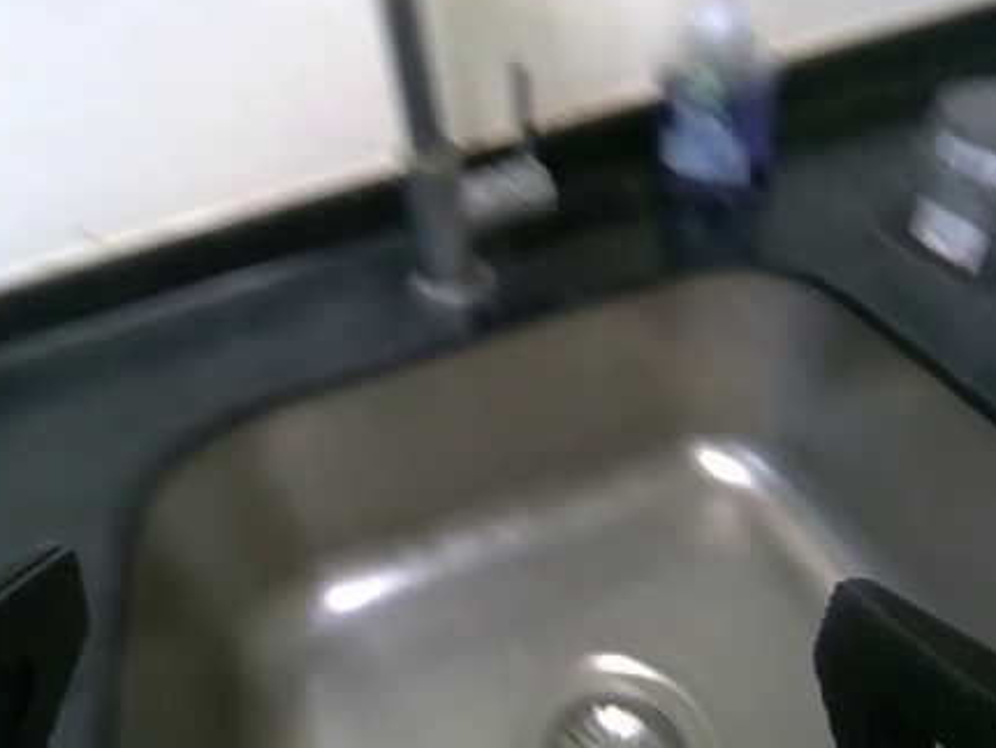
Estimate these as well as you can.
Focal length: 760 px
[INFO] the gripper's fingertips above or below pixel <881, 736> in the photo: above
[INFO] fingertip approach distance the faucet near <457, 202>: 38.5 centimeters
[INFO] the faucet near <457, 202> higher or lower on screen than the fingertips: higher
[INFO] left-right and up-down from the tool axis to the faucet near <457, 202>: left 0.3 centimeters; down 7.3 centimeters
